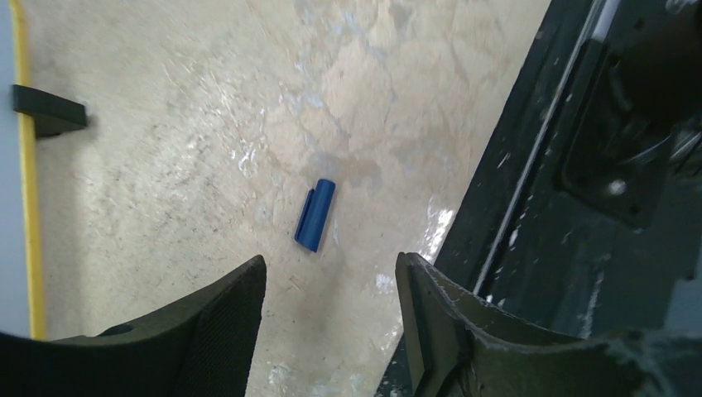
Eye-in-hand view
camera range to the spot at (178, 105) = 21.0 centimetres
depth to the spot at (565, 305) = 21.7 centimetres
distance the spot at (80, 257) to the small blue cap at (314, 215) = 12.5 centimetres
